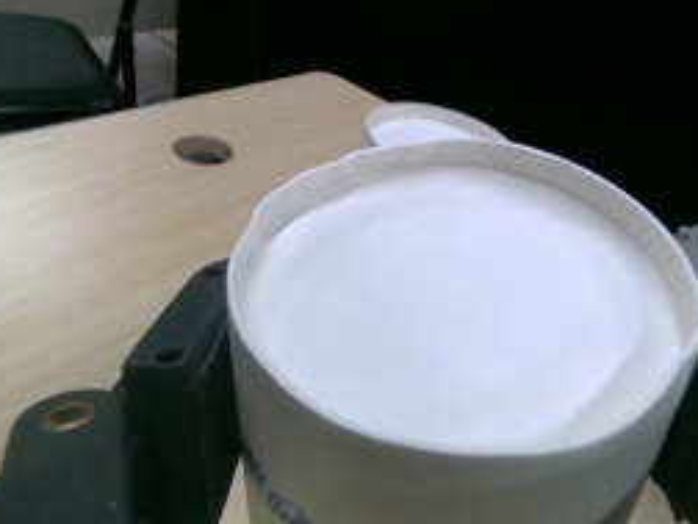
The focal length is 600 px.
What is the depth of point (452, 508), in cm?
6.1
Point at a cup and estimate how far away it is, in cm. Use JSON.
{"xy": [466, 306], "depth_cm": 7.7}
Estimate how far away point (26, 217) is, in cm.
38.7
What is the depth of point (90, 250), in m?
0.38
